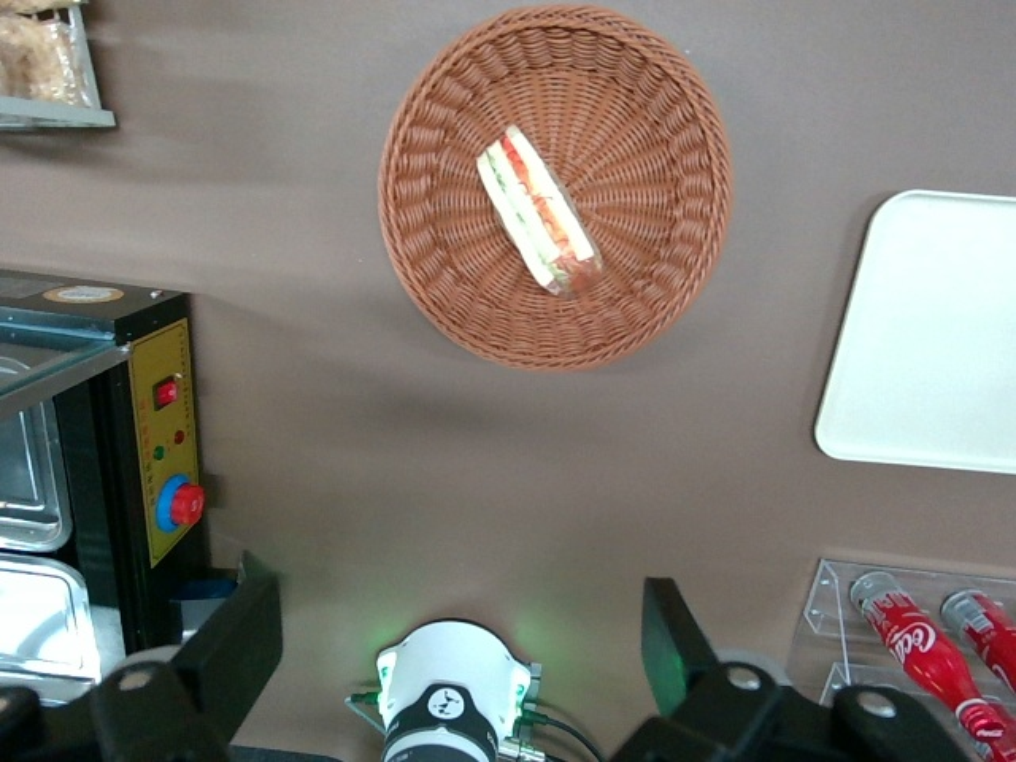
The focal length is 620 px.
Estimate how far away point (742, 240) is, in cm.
57.2
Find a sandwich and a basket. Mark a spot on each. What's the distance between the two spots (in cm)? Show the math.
Sandwich: at (540, 210), depth ≈ 47.9 cm
Basket: at (461, 278), depth ≈ 58.4 cm
Difference across the image ≈ 7.8 cm
Depth difference = 58.4 − 47.9 = 10.5 cm
Straight-line distance = √(difference across the image² + depth difference²) = √(7.8² + 10.5²) = 13.1 cm
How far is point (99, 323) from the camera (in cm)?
50.8
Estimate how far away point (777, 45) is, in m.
0.515
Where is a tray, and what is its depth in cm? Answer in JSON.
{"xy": [929, 342], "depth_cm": 59.5}
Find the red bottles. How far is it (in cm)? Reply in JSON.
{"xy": [908, 635], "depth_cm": 60.8}
